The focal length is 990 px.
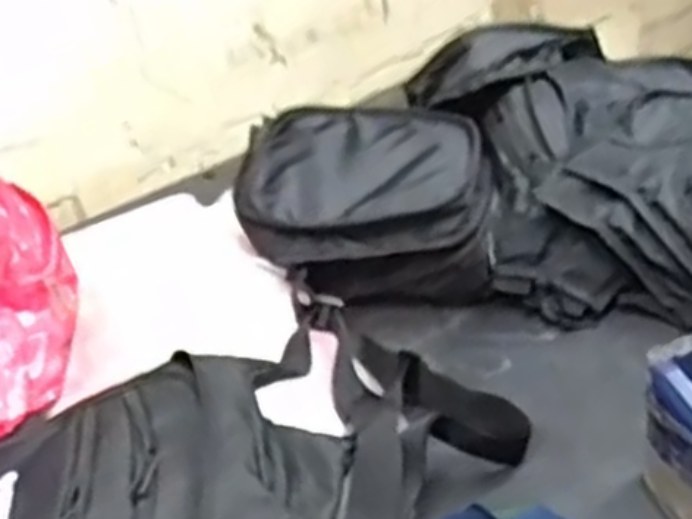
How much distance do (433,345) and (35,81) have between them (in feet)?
2.211

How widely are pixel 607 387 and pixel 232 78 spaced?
823mm

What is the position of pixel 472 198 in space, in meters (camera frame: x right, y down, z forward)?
(0.123, -0.058, 0.954)

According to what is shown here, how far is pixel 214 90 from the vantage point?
146.2 cm

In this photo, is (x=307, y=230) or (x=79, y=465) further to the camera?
(x=307, y=230)

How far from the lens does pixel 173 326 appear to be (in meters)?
0.967

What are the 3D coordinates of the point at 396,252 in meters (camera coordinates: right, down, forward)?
(0.051, -0.005, 0.970)

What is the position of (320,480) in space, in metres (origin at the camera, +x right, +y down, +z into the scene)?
(-0.019, 0.162, 0.717)

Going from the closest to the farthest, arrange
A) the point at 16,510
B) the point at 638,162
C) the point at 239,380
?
the point at 16,510 → the point at 239,380 → the point at 638,162

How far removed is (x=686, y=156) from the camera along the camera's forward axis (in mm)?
909

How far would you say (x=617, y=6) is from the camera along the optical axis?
1.920 m

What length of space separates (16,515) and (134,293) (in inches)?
14.08

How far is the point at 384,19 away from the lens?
1.617m

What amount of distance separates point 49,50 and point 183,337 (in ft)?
1.774

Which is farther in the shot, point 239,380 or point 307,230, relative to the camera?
point 307,230

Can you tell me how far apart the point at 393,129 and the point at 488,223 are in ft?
0.464

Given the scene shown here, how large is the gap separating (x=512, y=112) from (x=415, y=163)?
0.116m

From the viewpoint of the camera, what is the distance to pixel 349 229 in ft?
3.169

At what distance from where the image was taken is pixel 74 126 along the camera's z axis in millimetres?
1354

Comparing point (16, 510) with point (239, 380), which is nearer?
point (16, 510)

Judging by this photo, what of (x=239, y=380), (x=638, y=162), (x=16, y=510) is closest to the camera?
(x=16, y=510)

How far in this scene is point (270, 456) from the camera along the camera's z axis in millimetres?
701

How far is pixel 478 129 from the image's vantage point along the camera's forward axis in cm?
100.0
